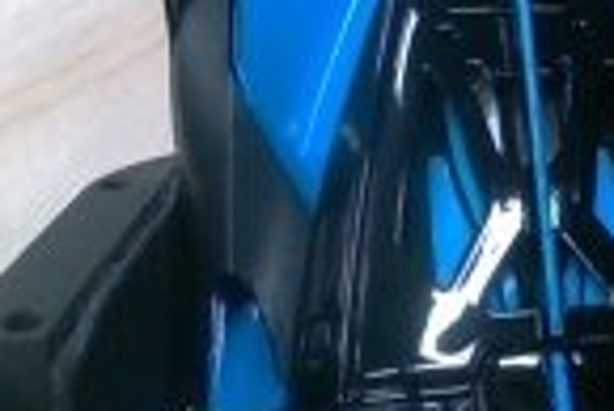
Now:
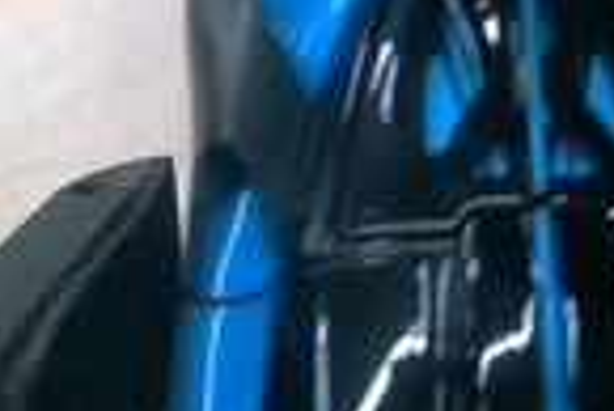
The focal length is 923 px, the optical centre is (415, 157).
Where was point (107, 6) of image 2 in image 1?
[56, 165]
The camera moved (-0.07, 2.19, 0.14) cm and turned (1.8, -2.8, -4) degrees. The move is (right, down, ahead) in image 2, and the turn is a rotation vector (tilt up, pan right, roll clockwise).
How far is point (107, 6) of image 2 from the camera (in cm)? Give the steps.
Same point in image 1: (56, 165)
Lens distortion: small
Without the rotation = (56, 165) rotated by (-1.8, 2.8, 4) degrees = (106, 171)
Disparity in y = 171 − 6 = 165 px
Pixels from centre = 171 − 157 = 14 px
Depth = (focal length × move down − pixels from centre × move ahead) / disparity = (923 × 2.19 − 14 × 0.14) / 165 = (2021.37 − 1.96) / 165 = 2019.41 / 165 = 12.2 cm
